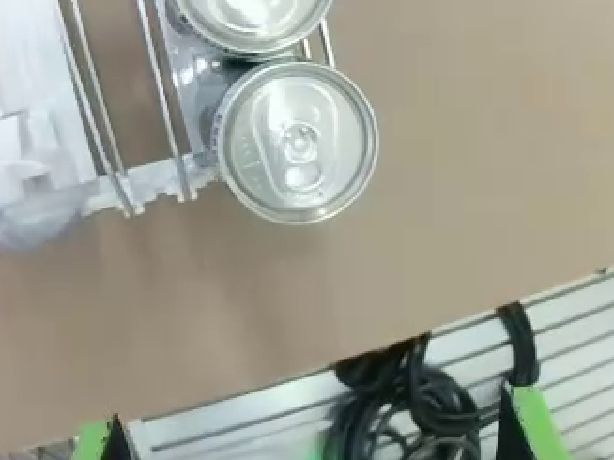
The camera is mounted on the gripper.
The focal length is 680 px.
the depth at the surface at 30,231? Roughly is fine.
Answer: Roughly 30 cm.
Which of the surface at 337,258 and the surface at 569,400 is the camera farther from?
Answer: The surface at 569,400 is further.
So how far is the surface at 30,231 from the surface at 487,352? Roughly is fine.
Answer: approx 43 cm
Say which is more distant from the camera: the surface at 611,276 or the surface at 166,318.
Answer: That would be the surface at 611,276.
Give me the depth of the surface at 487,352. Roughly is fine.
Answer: Maybe 59 cm.
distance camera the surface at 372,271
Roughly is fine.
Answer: 40 cm or so.
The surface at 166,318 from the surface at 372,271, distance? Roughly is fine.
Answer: Looks like 12 cm.
